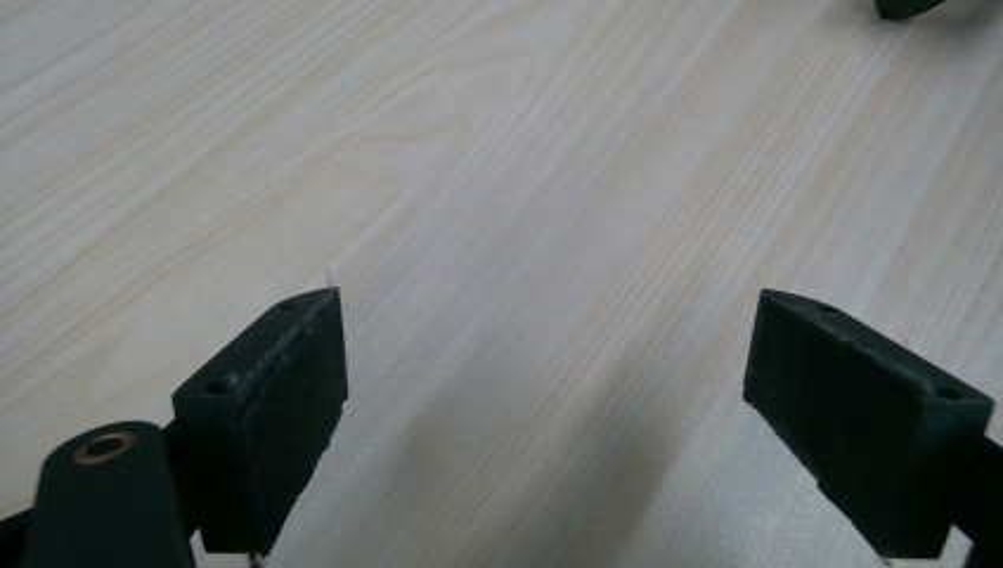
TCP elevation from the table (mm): 22
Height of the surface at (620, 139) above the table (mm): 0
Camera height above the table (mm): 129
